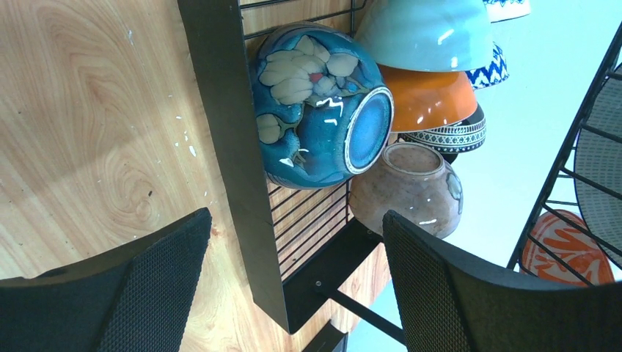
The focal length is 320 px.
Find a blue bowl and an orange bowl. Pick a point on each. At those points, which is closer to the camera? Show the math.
Blue bowl: at (323, 98), depth ≈ 18.0 cm
Orange bowl: at (435, 100), depth ≈ 26.4 cm
Depths: 18.0 < 26.4
Answer: blue bowl
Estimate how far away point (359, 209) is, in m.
0.347
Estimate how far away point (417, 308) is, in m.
0.102
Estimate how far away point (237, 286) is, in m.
0.313
